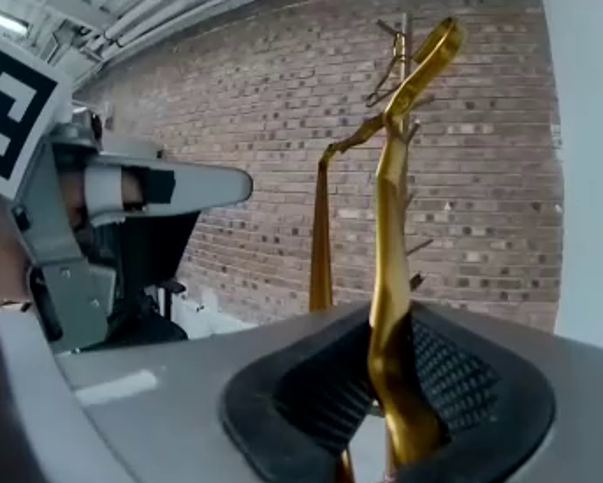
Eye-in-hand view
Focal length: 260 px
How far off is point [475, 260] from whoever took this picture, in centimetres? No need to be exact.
98 centimetres
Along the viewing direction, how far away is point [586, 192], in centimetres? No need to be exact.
54 centimetres
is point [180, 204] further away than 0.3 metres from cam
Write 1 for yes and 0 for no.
0
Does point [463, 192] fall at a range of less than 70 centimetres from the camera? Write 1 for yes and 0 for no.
0
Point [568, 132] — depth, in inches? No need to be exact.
24 inches
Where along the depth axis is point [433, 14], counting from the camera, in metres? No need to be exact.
0.88 metres
